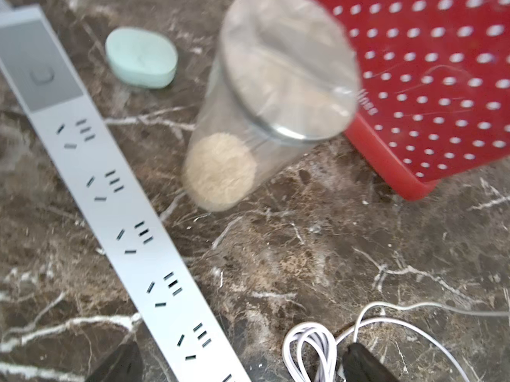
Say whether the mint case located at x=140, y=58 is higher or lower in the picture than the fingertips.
Higher

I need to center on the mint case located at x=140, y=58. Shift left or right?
Left

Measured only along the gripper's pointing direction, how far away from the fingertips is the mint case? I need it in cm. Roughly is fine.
20 cm

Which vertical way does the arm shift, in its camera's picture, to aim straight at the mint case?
Up

